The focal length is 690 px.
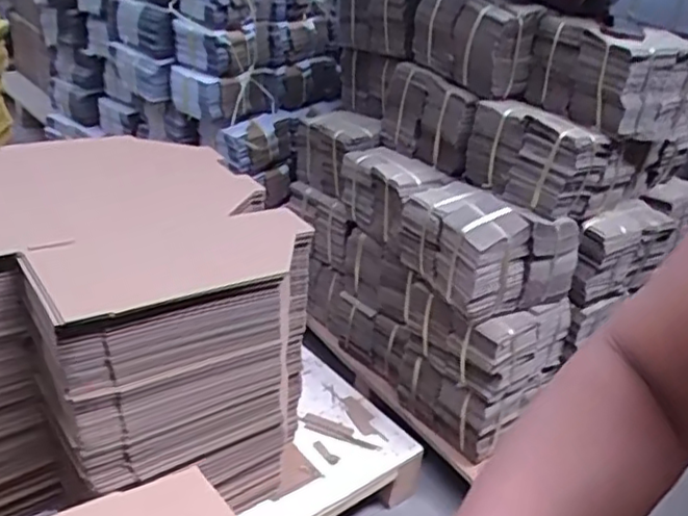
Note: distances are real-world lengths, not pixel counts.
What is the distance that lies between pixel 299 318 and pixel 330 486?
1.163 feet

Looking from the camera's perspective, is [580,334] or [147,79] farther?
[147,79]

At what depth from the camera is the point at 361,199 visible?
165.1 cm

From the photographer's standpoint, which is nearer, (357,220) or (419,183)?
(419,183)

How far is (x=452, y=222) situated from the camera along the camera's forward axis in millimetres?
1353

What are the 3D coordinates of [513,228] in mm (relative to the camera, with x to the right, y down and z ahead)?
(323, -57, 1312)

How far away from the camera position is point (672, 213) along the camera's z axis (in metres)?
1.609

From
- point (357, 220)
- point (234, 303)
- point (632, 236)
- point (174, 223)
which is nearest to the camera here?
point (234, 303)

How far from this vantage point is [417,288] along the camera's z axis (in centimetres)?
149.9

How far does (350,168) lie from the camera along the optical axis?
1691 millimetres

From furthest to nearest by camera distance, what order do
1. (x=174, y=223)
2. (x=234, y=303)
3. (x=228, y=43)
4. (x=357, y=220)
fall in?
(x=228, y=43), (x=357, y=220), (x=174, y=223), (x=234, y=303)

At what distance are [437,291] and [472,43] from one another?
534mm

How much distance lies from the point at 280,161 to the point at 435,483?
992 millimetres

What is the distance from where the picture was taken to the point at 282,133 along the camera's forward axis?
196.8 cm

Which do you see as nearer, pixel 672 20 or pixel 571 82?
pixel 571 82

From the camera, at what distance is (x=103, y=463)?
985mm

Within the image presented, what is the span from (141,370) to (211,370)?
0.366 feet

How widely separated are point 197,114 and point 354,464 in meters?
1.058

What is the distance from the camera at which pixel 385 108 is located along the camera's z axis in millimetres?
1760

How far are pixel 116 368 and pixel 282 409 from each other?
1.123ft

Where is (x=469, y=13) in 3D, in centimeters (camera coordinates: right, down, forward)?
(27.0, -52.6, 147.7)

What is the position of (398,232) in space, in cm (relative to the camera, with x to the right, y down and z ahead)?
(11.9, -5.6, 151.7)

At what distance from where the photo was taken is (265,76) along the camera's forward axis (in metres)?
1.982
